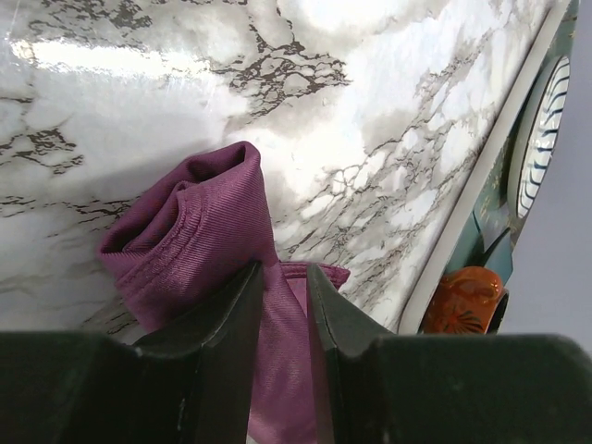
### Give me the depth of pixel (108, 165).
10 cm

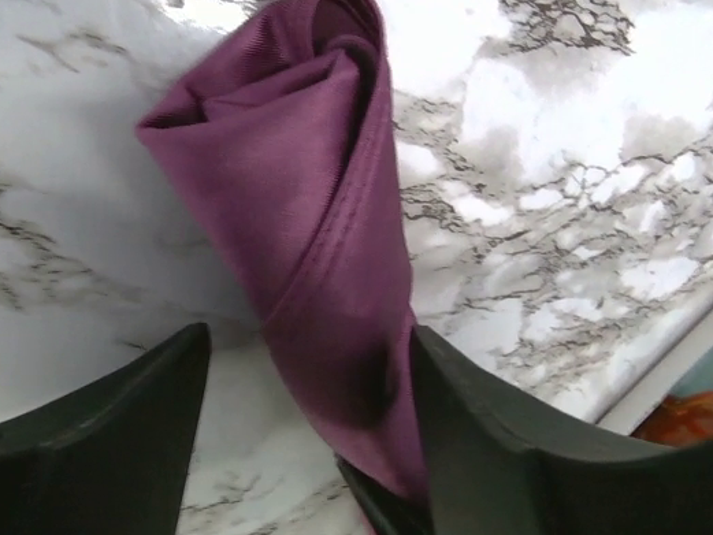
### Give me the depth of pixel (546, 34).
17 cm

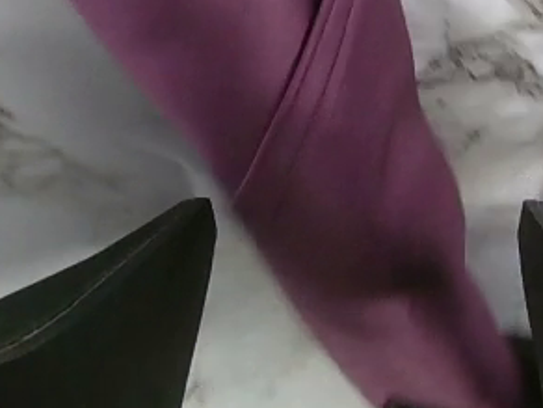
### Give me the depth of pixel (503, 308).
22 cm

